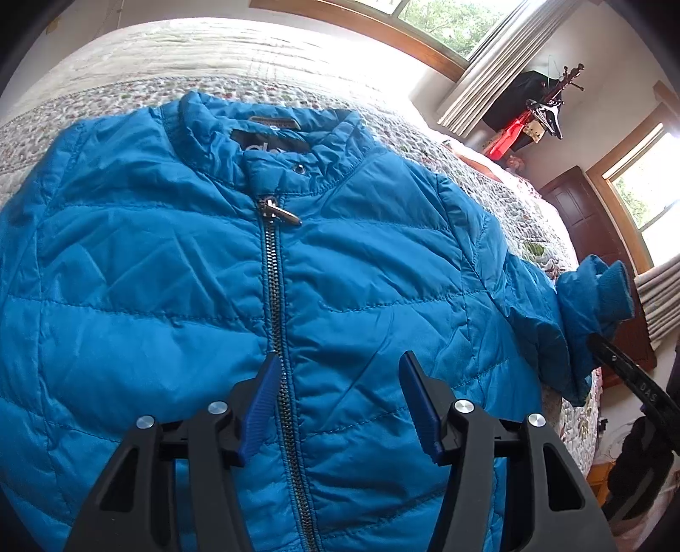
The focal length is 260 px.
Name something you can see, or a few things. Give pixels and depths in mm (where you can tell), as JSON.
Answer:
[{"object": "dark zipper", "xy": [276, 314], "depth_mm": 129}, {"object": "knit cuff", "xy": [612, 292]}, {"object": "wood-framed window", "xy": [382, 26]}, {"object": "coat stand", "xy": [547, 102]}, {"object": "blue jacket", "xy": [161, 271], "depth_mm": 109}, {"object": "dark wooden door", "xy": [596, 229]}]

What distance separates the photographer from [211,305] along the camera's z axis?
11.6 centimetres

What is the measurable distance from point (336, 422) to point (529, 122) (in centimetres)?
236.2

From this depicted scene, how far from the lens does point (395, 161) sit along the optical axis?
21.5 centimetres

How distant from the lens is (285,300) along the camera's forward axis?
134 millimetres

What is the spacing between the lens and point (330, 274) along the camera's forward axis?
0.487ft

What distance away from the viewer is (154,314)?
10.2 cm

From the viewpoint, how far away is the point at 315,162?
183 mm

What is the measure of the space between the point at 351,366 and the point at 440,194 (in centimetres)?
18.6

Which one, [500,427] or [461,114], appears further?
[461,114]

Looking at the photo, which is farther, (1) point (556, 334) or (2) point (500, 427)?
(1) point (556, 334)

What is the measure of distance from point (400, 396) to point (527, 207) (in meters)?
0.554

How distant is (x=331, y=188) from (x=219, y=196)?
80mm

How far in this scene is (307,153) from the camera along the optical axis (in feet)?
0.619

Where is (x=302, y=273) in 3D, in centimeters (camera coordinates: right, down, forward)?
(-2.0, -0.9, 14.4)

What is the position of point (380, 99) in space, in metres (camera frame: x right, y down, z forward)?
(0.071, -0.332, 0.363)

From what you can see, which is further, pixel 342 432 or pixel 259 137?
pixel 259 137

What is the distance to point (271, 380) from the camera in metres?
0.100
